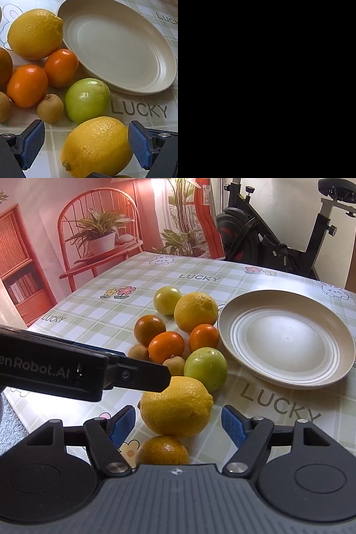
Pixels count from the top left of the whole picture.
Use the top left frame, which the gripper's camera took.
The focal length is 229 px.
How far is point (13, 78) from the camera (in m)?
0.20
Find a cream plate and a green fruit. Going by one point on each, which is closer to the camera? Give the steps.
Cream plate: at (163, 60), depth ≈ 34.7 cm
Green fruit: at (87, 100), depth ≈ 21.0 cm
Comparison: 21.0 < 34.7
Answer: green fruit
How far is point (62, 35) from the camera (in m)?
0.24
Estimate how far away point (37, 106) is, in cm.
22.5
